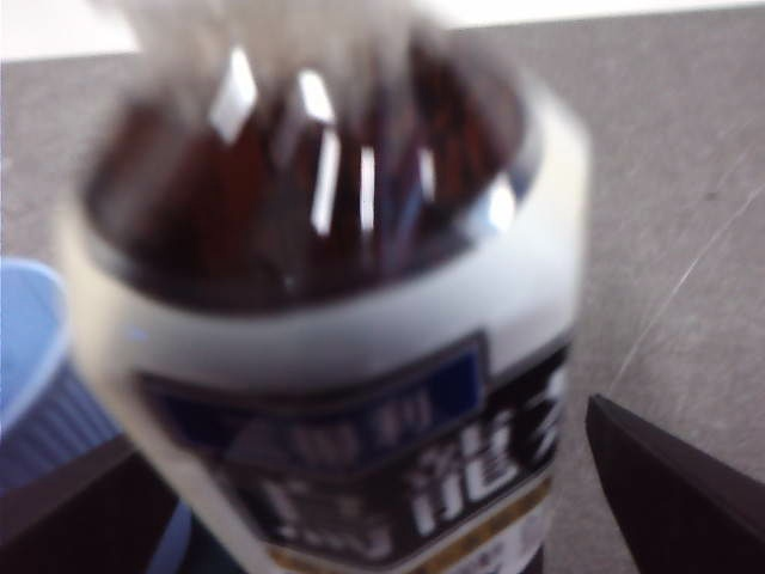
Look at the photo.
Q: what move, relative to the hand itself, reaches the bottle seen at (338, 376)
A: Move 1.0 centimetres left, 2.5 centimetres up and 2.5 centimetres back.
